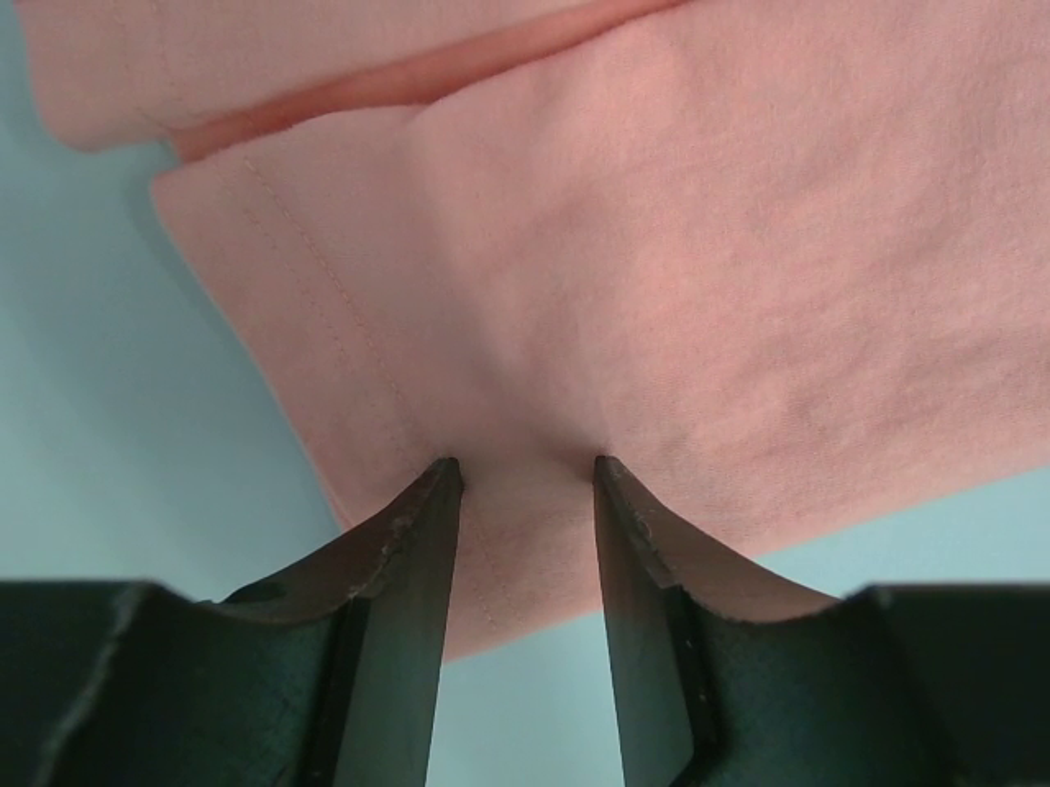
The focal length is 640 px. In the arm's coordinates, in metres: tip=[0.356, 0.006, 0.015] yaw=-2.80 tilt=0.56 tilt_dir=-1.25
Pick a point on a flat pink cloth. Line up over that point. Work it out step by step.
Flat pink cloth: pixel (739, 295)
Where the gripper would land: (513, 465)
Offset right in the picture ≈ 0.051 m
Offset up in the picture ≈ 0.039 m
Picture right, in the arm's axes = (cos(yaw), sin(yaw)) = (cos(-2.80), sin(-2.80)) = (-0.942, -0.335)
Picture up, in the arm's axes = (-sin(yaw), cos(yaw)) = (0.335, -0.942)
Move = offset right × picture right + offset up × picture up = 0.051 × (-0.942, -0.335) + 0.039 × (0.335, -0.942) = (-0.035, -0.054) m
Goal = tip + move = (0.356, 0.006) + (-0.035, -0.054) = (0.321, -0.048) m
Distance to move = √((-0.035)² + (-0.054)²) = 0.064 m
Lined up before the move (within 0.02 m)? 0.064 ≥ 0.02, so no
